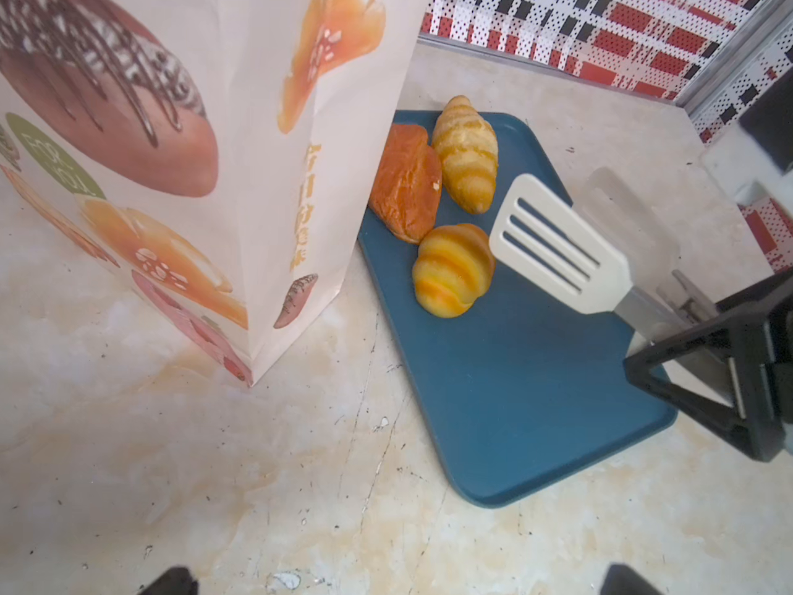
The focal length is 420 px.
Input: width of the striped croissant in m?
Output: Around 0.059 m
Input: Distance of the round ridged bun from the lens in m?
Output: Around 0.341 m
